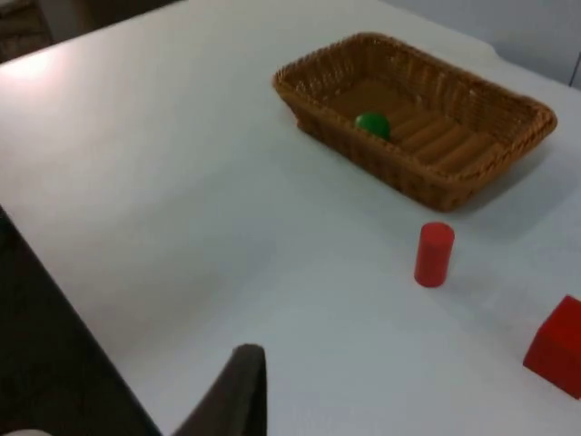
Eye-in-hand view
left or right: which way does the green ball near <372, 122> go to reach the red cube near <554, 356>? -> Right.
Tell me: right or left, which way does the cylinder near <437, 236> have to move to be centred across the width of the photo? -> Left.
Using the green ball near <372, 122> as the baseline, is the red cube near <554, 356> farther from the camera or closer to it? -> Closer.
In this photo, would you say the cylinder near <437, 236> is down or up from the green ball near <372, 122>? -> Down.
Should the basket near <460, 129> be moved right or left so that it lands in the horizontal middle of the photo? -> Left.
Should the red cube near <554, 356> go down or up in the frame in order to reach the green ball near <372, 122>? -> Up.
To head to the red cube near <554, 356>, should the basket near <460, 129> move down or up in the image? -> Down.
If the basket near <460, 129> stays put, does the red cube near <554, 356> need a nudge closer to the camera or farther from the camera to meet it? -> Farther.
